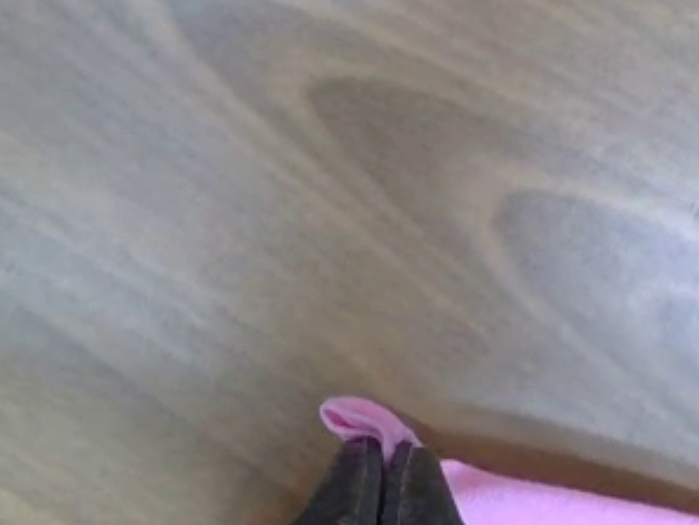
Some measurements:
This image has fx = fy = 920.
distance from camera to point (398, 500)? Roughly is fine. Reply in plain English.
About 11 cm from the camera.
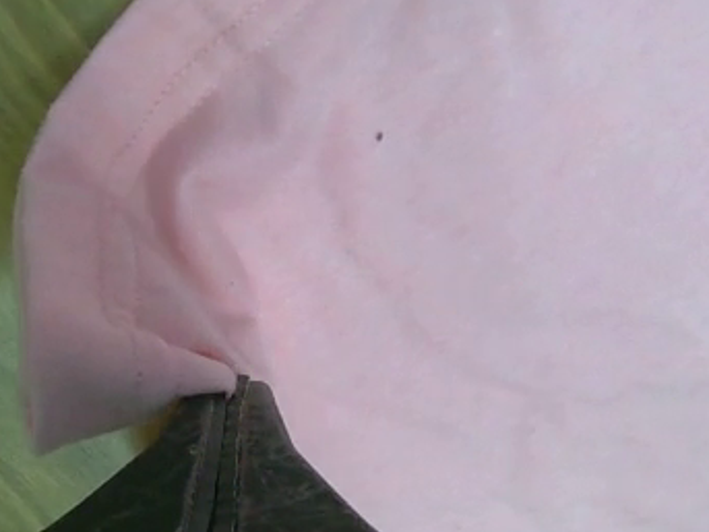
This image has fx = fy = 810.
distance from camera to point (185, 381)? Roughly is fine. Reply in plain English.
About 14 cm from the camera.
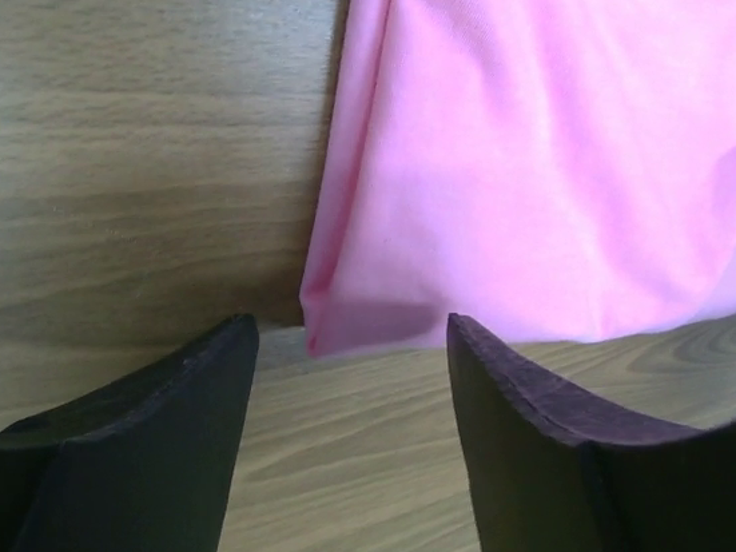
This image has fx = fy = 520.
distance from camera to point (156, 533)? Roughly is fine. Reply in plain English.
About 8 cm from the camera.
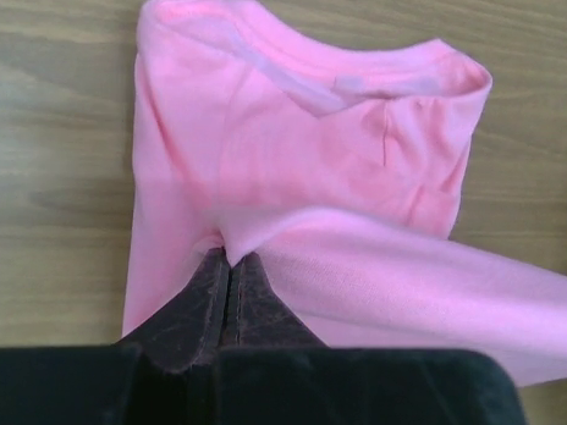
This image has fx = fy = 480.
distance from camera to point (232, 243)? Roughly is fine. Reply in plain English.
About 14 cm from the camera.
